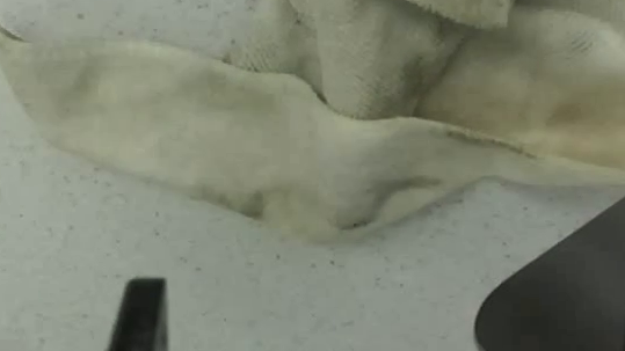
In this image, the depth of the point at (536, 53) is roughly 298 mm.
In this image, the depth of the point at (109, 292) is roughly 396 mm.
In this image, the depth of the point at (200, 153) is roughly 333 mm.
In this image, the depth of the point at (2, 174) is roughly 361 mm.
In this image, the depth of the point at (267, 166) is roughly 333 mm.
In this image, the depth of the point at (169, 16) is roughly 318 mm.
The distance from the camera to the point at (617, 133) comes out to 309 mm.
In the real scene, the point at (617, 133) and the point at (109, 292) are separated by 231 mm, point to point.
